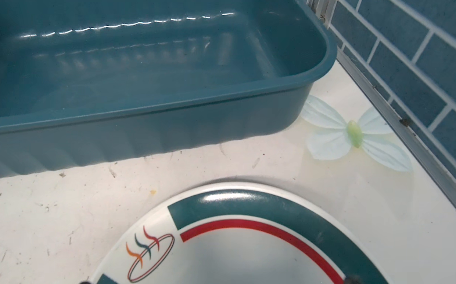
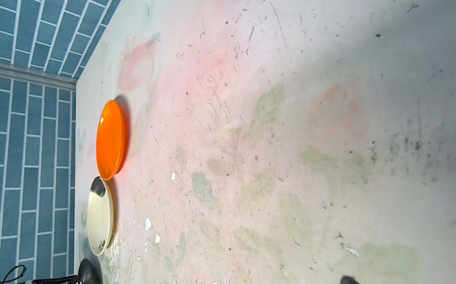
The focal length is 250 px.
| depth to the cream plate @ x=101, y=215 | 53 centimeters |
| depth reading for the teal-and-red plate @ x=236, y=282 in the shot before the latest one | 16 centimeters |
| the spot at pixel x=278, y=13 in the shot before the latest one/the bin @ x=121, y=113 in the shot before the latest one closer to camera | the bin @ x=121, y=113 in the shot before the latest one |
